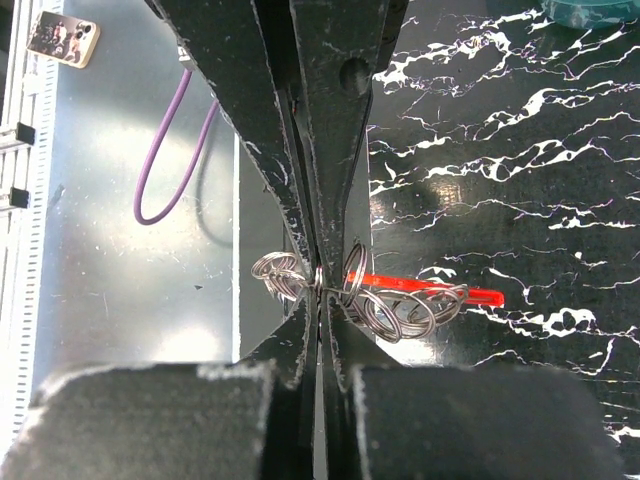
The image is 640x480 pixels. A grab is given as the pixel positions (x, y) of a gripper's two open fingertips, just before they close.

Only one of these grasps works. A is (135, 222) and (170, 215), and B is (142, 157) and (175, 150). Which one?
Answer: B

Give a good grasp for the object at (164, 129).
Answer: [[141, 156], [176, 152]]

